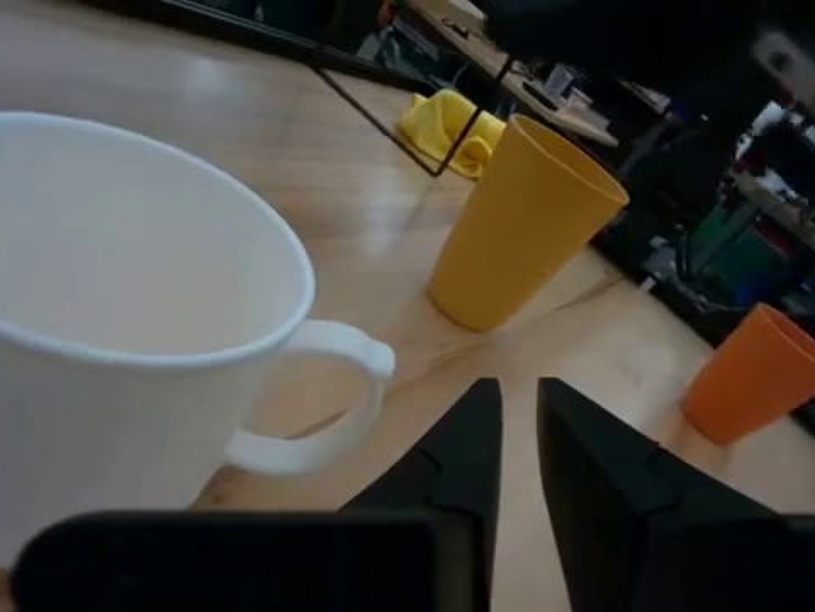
Suppose we store range-from-camera for the mug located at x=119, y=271 and the yellow-orange cup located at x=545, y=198. Which gets the minimum of the two ranges, the yellow-orange cup or the mug?
Answer:
the mug
If the yellow-orange cup is nudged a bit to the right in the camera view, does the horizontal gap between it and the mug shrink?
Answer:
no
If this picture were rotated 180 degrees, would the yellow-orange cup end up to the right or left of the mug?
Answer:
left
If they were matching objects, which would take up more pixels in this wrist-camera shot, the mug or the yellow-orange cup?
Answer:
the mug
